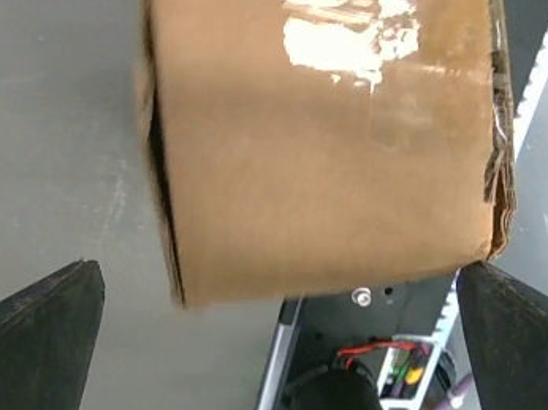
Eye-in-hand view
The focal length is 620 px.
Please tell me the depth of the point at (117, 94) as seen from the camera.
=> It's 34 centimeters away.
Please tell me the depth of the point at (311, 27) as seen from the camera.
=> It's 12 centimeters away.
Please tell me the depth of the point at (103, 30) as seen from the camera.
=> It's 33 centimeters away.
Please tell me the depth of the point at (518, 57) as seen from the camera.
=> It's 37 centimeters away.
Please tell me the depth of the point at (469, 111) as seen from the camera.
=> It's 13 centimeters away.
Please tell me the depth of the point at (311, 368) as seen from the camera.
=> It's 43 centimeters away.
